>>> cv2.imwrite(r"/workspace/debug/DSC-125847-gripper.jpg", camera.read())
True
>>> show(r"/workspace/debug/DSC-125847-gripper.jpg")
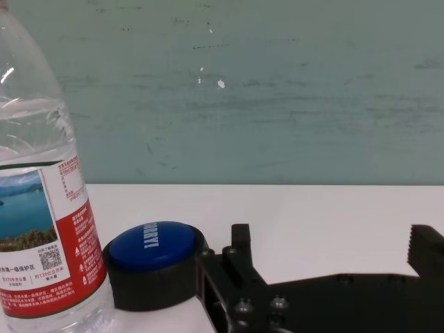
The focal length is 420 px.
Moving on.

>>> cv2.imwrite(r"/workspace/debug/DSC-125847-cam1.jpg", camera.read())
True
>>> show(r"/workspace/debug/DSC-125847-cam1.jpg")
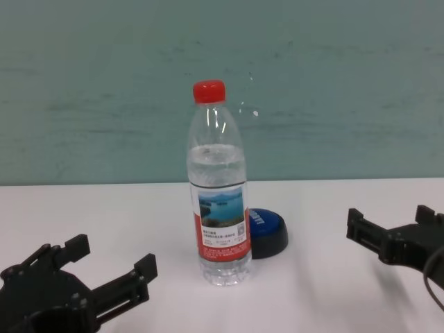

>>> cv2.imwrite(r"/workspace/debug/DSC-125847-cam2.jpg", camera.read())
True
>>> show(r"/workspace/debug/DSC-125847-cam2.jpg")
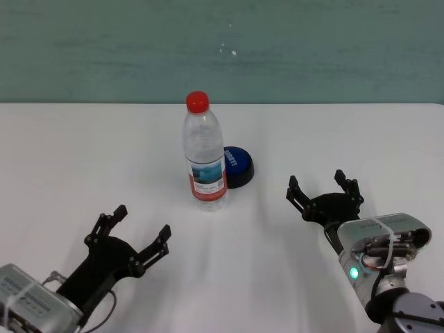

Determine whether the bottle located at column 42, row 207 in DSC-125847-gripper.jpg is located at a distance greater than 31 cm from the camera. No.
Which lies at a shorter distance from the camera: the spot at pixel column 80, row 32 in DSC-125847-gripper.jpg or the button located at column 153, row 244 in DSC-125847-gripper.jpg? button located at column 153, row 244 in DSC-125847-gripper.jpg
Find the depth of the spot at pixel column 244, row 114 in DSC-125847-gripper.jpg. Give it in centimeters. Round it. 49
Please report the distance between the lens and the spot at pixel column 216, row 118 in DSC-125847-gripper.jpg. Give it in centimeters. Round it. 50
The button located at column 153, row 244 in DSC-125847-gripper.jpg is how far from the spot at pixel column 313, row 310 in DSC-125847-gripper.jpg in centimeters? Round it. 21
